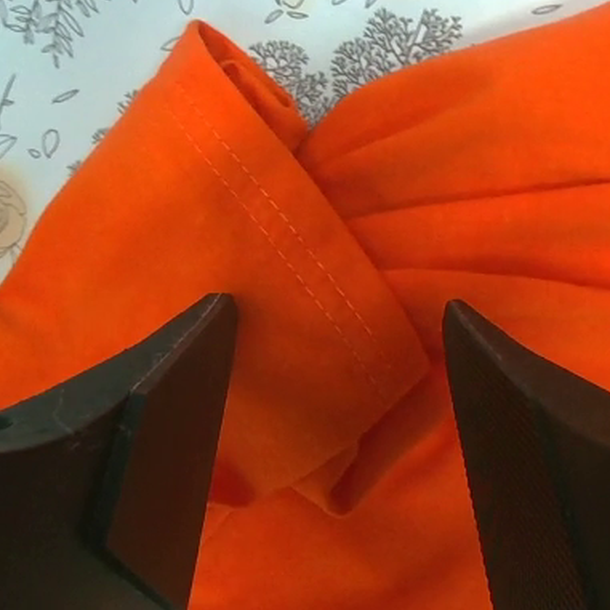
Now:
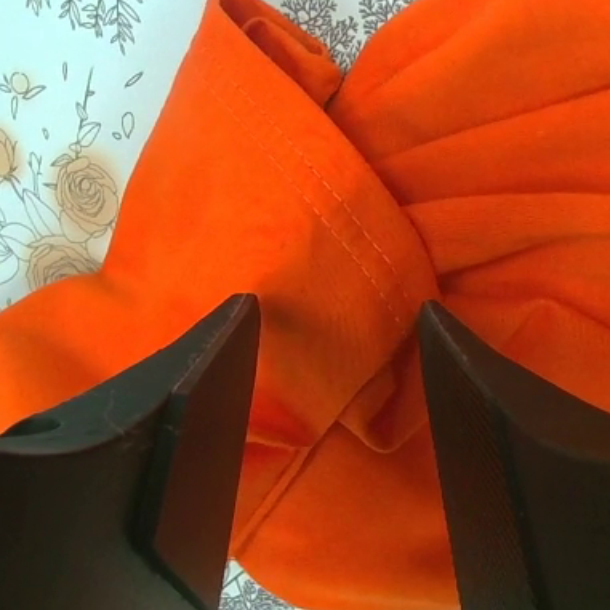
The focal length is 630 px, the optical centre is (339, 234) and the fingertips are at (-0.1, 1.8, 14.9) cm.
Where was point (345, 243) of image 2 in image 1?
[315, 297]
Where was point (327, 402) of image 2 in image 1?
[280, 464]
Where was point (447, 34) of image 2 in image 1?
[427, 111]
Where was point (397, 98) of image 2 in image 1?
[369, 163]
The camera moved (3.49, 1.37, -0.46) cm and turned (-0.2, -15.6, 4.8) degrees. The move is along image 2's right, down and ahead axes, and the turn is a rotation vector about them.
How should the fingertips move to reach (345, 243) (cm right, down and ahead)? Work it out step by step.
Match in image 1: (315, 297)
Lens distortion: small
With the camera's turn undone = (315, 297) rotated by (0.2, 15.6, -4.8) degrees = (495, 291)
Parallax in x = 495 - 345 = 150 px
Pixels from centre = 495 - 339 = 156 px
Depth = (focal length · move right - pixels from centre · move ahead) / parallax = (630 · 3.49 - 156 · (-0.46)) / 150 = (2198.7 - (-71.76)) / 150 = 2270.46 / 150 = 15.1 cm
Right of the camera = (x - centre x) · depth / focal length = (345 - 339) · 15.1 / 630 = 0.1 cm
Down from the camera = (y - centre y) · depth / focal length = (243 - 234) · 15.1 / 630 = 0.2 cm
From the fingertips = (right, down, depth) - fingertips = (0.1, 0.2, 15.1) - (-0.1, 1.8, 14.9) = (0.2, -1.6, 0.2) cm
Between the fingers? maybe
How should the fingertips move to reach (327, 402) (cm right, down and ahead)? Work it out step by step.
Match in image 1: (280, 464)
Lens distortion: small
With the camera's turn undone = (280, 464) rotated by (0.2, 15.6, -4.8) degrees = (473, 462)
Parallax in x = 473 - 327 = 146 px
Pixels from centre = 473 - 339 = 134 px
Depth = (focal length · move right - pixels from centre · move ahead) / parallax = (630 · 3.49 - 134 · (-0.46)) / 146 = (2198.7 - (-61.64)) / 146 = 2260.34 / 146 = 15.5 cm
Right of the camera = (x - centre x) · depth / focal length = (327 - 339) · 15.5 / 630 = -0.3 cm
Down from the camera = (y - centre y) · depth / focal length = (402 - 234) · 15.5 / 630 = 4.1 cm
From the fingertips = (right, down, depth) - fingertips = (-0.3, 4.1, 15.5) - (-0.1, 1.8, 14.9) = (-0.2, 2.3, 0.6) cm
Between the fingers? no
